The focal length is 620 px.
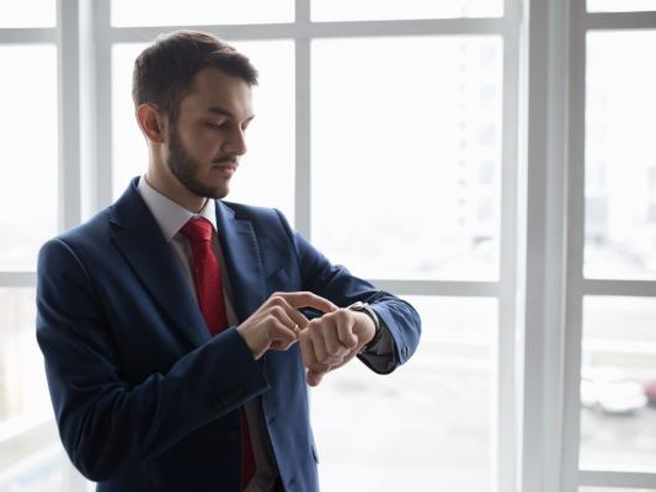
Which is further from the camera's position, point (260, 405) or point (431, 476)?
point (431, 476)

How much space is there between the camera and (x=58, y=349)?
3.57 ft

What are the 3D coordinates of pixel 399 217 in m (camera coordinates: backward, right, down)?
(-2.14, 0.24, -0.10)

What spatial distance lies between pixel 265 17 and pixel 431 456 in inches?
63.3

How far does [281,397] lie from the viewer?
1.28 meters

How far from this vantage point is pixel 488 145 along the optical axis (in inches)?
82.8

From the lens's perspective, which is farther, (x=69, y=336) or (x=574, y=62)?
(x=574, y=62)

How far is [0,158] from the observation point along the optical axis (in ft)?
7.14

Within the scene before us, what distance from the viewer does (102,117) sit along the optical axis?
7.07 feet

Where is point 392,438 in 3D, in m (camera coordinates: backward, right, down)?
(-2.18, 0.22, 0.67)

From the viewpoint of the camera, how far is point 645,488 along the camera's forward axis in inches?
77.6

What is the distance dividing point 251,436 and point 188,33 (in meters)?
0.83

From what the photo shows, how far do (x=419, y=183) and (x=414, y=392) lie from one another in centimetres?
72

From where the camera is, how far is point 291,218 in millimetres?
2143

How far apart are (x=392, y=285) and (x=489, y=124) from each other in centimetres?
63

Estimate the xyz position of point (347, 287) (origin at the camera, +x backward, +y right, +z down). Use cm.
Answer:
(-146, 5, 10)

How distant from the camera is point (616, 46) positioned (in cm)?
192

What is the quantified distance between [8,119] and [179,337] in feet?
4.69

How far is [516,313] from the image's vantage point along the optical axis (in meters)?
2.08

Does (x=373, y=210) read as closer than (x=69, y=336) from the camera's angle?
No

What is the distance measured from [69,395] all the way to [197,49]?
0.70 metres
